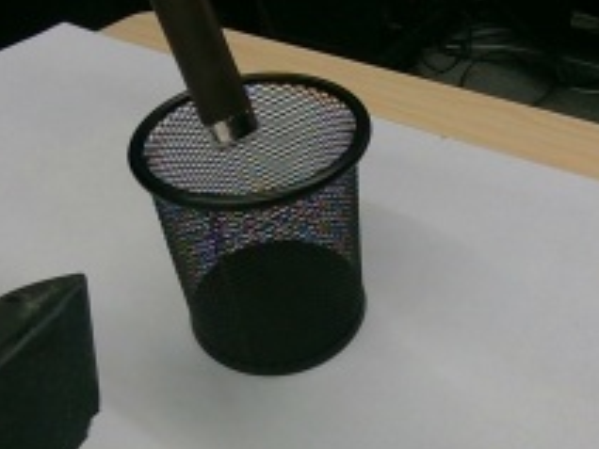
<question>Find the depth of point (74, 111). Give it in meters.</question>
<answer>about 0.465 m</answer>
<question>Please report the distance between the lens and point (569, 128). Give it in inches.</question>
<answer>about 16.8 in</answer>
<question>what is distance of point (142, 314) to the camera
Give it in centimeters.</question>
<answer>about 29.9 cm</answer>
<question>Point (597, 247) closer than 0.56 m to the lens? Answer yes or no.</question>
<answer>yes</answer>
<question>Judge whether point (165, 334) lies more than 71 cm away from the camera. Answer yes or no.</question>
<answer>no</answer>
